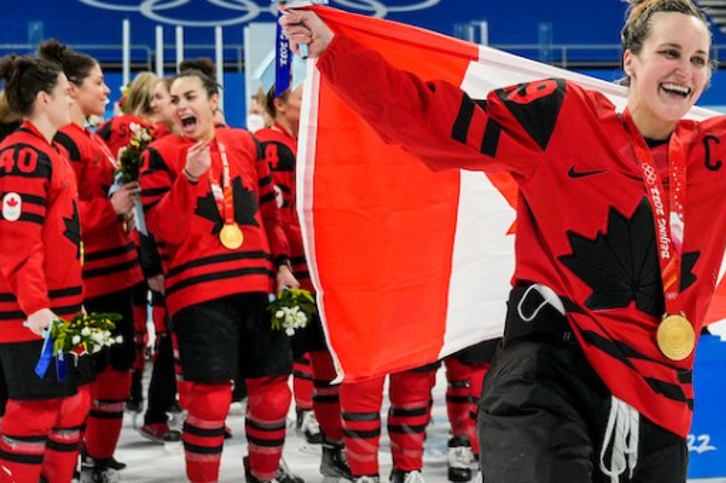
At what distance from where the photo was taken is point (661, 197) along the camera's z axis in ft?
9.14

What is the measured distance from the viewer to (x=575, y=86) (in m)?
2.87

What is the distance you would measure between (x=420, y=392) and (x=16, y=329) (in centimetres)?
149

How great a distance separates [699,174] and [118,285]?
3.53 meters

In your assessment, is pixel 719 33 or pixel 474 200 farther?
pixel 719 33

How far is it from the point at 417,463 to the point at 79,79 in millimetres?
1752

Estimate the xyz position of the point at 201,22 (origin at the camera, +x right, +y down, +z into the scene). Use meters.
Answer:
(-1.66, -2.27, 17.80)

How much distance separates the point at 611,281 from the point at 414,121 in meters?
0.43

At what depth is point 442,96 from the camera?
2.86 m

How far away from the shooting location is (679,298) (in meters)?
2.78

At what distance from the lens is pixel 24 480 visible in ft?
17.2

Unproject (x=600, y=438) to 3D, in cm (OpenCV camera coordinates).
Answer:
(39, 32, 270)

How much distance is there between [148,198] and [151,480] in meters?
1.74

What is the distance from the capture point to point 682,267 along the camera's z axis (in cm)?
282

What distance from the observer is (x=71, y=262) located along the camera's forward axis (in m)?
5.30

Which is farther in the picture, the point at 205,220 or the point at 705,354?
the point at 705,354

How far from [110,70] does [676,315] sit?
14.5 m

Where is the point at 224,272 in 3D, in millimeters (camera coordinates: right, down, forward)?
(-450, 104, 5525)

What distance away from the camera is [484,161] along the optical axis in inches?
113

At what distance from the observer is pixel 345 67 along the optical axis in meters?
2.87

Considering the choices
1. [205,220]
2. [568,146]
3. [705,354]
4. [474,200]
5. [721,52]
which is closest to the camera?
[568,146]

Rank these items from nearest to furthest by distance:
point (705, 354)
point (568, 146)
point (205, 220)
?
1. point (568, 146)
2. point (205, 220)
3. point (705, 354)

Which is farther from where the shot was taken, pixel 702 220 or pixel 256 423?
pixel 256 423
